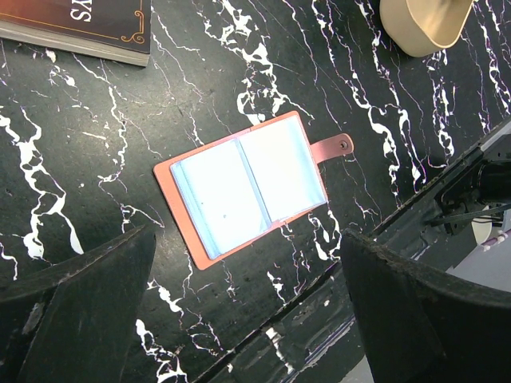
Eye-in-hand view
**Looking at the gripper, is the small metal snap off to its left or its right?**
right

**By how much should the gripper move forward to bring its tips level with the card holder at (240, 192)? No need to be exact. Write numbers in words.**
one hundred ten millimetres

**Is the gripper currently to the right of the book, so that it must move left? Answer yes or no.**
yes

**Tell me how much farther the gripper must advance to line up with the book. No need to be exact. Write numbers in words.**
one hundred sixty-one millimetres

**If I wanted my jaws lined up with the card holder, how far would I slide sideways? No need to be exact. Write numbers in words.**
eight millimetres left

